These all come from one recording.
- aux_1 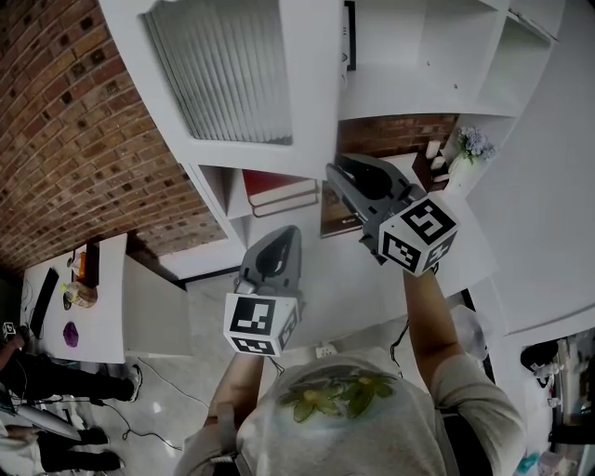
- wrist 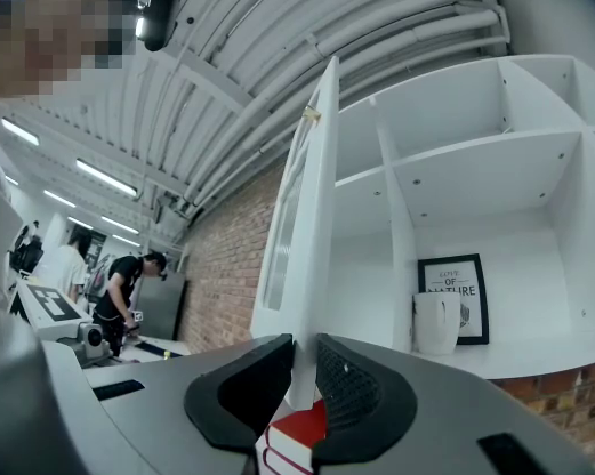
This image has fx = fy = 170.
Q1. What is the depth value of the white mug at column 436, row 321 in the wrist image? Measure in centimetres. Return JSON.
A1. {"answer_cm": 17.8}

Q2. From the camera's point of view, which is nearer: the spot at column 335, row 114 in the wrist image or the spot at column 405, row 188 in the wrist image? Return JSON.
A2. {"answer": "spot at column 335, row 114 in the wrist image"}

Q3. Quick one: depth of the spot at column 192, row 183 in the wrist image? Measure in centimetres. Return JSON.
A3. {"answer_cm": 188.7}

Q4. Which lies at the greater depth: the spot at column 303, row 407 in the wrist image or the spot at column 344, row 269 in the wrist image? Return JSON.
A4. {"answer": "spot at column 344, row 269 in the wrist image"}

